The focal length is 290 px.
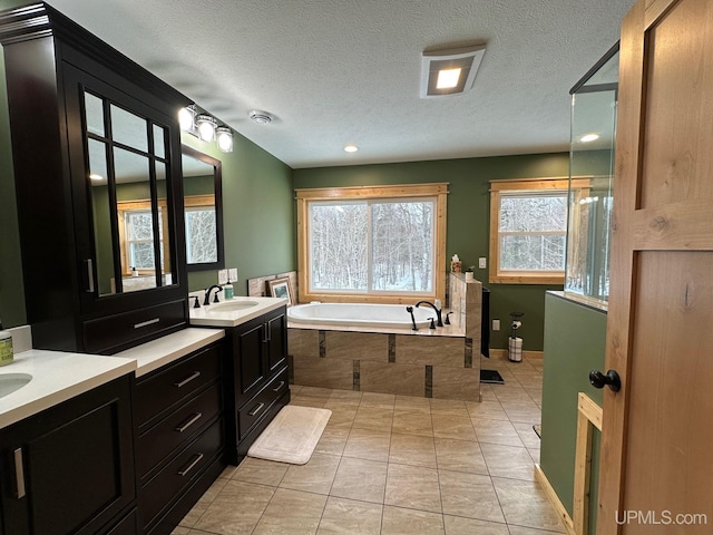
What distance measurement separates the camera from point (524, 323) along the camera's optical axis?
11.7 feet

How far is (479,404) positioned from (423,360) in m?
0.59

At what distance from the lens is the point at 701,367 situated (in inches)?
24.1

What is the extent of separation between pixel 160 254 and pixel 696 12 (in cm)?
221

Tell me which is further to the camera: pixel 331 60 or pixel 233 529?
pixel 331 60

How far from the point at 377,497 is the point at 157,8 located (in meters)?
2.67

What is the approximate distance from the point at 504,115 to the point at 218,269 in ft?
9.23

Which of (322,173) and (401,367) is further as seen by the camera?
(322,173)

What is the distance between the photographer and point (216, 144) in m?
2.53

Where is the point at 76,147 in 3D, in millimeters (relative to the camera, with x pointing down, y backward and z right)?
(-498, -1197, -1164)

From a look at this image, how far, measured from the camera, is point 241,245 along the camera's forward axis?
2.90 meters

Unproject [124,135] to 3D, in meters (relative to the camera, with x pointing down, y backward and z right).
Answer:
(-0.66, -1.45, -1.17)

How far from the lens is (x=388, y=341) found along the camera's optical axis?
2.67m

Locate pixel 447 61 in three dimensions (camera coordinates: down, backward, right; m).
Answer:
(-1.22, -1.71, 0.54)

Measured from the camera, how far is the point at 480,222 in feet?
11.9

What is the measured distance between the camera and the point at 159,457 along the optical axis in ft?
4.29

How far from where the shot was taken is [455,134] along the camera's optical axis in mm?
2865

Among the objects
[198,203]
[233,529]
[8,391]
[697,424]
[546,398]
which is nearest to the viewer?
[697,424]

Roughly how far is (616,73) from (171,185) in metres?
2.30

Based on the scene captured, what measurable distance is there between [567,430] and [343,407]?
63.2 inches

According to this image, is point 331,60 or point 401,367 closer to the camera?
point 331,60

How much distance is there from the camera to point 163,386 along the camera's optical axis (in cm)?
133

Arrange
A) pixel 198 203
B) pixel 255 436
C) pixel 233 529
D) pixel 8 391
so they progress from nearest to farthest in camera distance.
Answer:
1. pixel 8 391
2. pixel 233 529
3. pixel 255 436
4. pixel 198 203
